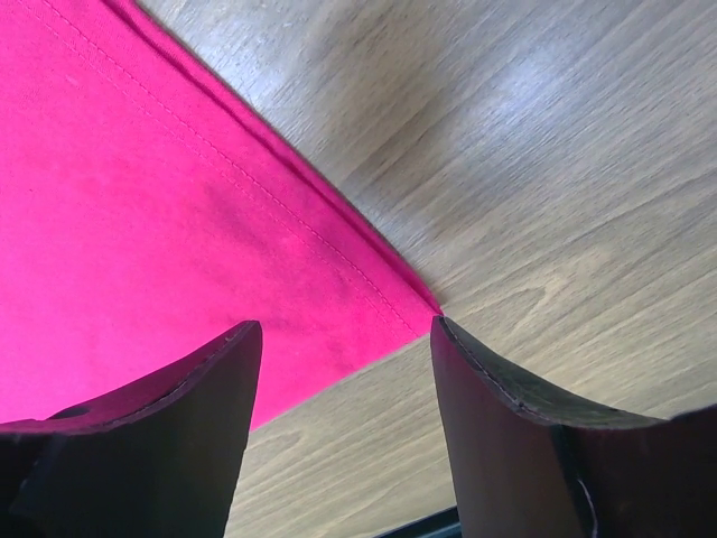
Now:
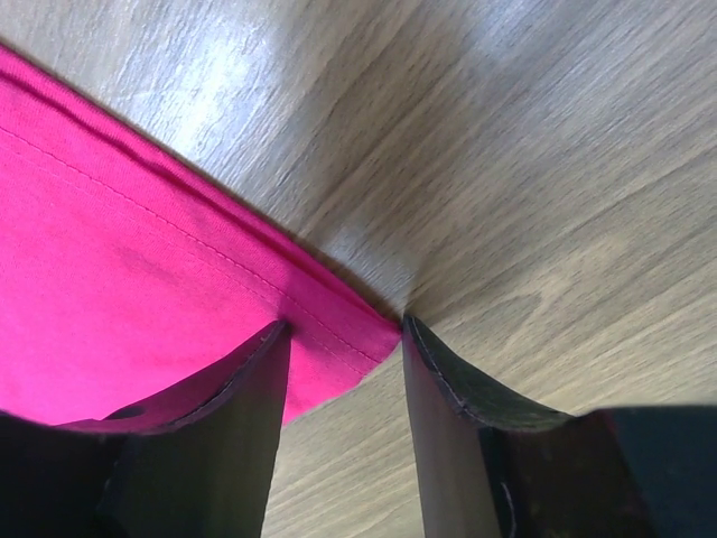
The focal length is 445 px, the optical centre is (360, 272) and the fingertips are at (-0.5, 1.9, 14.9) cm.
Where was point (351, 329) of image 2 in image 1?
[401, 302]
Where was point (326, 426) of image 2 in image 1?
[354, 396]
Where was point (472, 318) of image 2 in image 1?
[491, 305]
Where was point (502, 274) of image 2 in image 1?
[519, 269]
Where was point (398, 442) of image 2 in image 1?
[411, 415]
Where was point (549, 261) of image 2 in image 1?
[554, 263]
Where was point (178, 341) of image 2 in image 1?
[253, 306]
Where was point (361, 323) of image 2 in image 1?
[410, 298]
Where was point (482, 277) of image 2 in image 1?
[504, 270]
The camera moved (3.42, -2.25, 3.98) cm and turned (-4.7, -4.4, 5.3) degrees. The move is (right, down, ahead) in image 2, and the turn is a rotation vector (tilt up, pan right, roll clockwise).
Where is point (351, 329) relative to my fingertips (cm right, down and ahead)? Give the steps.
Match in image 1: (401, 302)
Lens distortion: small
Without the rotation = (401, 302) rotated by (4.7, 4.4, -5.3) degrees = (437, 260)
Parallax in x = 437 - 351 = 86 px
Pixels from centre = 437 - 360 = 77 px
Depth = (focal length * move right - pixels from centre * move ahead) / parallax = (445 * 3.42 - 77 * 3.98) / 86 = (1521.9 - 306.46) / 86 = 1215.44 / 86 = 14.1 cm
Right of the camera = (x - centre x) * depth / focal length = (351 - 360) * 14.1 / 445 = -0.3 cm
Down from the camera = (y - centre y) * depth / focal length = (329 - 272) * 14.1 / 445 = 1.8 cm
From the fingertips = (right, down, depth) - fingertips = (-0.3, 1.8, 14.1) - (-0.5, 1.9, 14.9) = (0.2, -0.1, -0.8) cm
Is that point where the fingertips would close? yes
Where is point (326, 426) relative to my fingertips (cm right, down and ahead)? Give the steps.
Match in image 1: (354, 396)
Lens distortion: small
Without the rotation = (354, 396) rotated by (4.7, 4.4, -5.3) degrees = (398, 356)
Parallax in x = 398 - 326 = 72 px
Pixels from centre = 398 - 360 = 38 px
Depth = (focal length * move right - pixels from centre * move ahead) / parallax = (445 * 3.42 - 38 * 3.98) / 72 = (1521.9 - 151.24) / 72 = 1370.66 / 72 = 19.0 cm
Right of the camera = (x - centre x) * depth / focal length = (326 - 360) * 19.0 / 445 = -1.5 cm
Down from the camera = (y - centre y) * depth / focal length = (426 - 272) * 19.0 / 445 = 6.6 cm
From the fingertips = (right, down, depth) - fingertips = (-1.5, 6.6, 19.0) - (-0.5, 1.9, 14.9) = (-1.0, 4.7, 4.1) cm
Is that point where the fingertips would close? no
